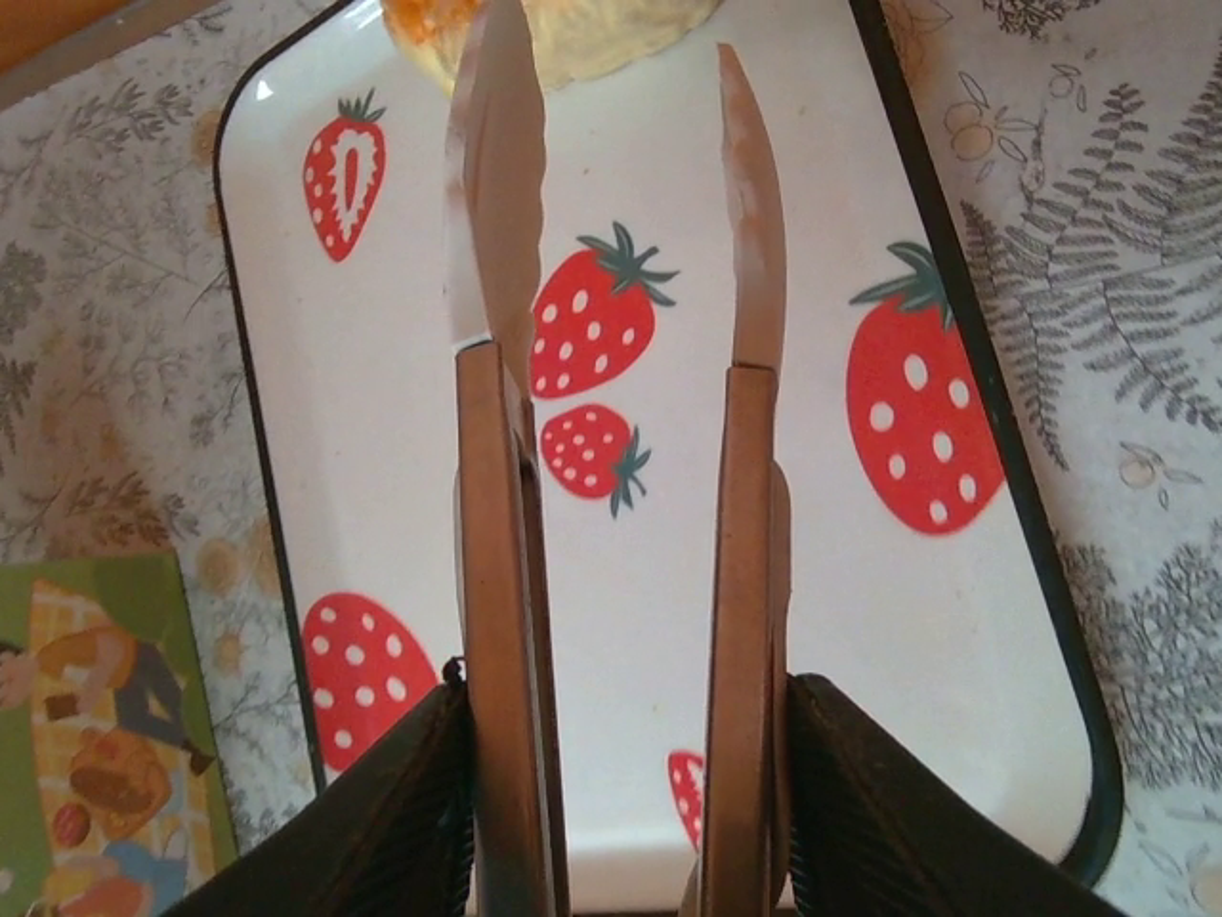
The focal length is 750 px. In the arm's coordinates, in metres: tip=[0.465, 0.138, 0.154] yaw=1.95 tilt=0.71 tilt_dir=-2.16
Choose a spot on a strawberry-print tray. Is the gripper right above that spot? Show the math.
Strawberry-print tray: pixel (930, 597)
Where the gripper would land: (629, 714)
Gap right in the image: about 0.027 m
Gap up in the image: about 0.005 m
Image right, in the arm's axes = (cos(yaw), sin(yaw)) = (cos(1.95), sin(1.95)) = (-0.370, 0.929)
Image up, in the arm's axes = (-sin(yaw), cos(yaw)) = (-0.929, -0.370)
Move = gap right * image right + gap up * image up = 0.027 * (-0.370, 0.929) + 0.005 * (-0.929, -0.370) = (-0.015, 0.023) m
New position = tip + move = (0.465, 0.138) + (-0.015, 0.023) = (0.450, 0.161) m
Length of the move = sqrt((-0.015)^2 + 0.023^2) = 0.027 m
Lined up (within 0.02 m)? 0.027 >= 0.02, so no
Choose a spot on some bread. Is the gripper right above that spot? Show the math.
Bread: pixel (587, 39)
Where the gripper would land: (629, 714)
Gap right in the image: about -0.062 m
Gap up in the image: about 0.180 m
Image right, in the arm's axes = (cos(yaw), sin(yaw)) = (cos(1.95), sin(1.95)) = (-0.370, 0.929)
Image up, in the arm's axes = (-sin(yaw), cos(yaw)) = (-0.929, -0.370)
Move = gap right * image right + gap up * image up = -0.062 * (-0.370, 0.929) + 0.180 * (-0.929, -0.370) = (-0.144, -0.124) m
New position = tip + move = (0.465, 0.138) + (-0.144, -0.124) = (0.321, 0.014) m
Length of the move = sqrt((-0.144)^2 + (-0.124)^2) = 0.190 m
Lined up (within 0.02 m)? 0.190 >= 0.02, so no
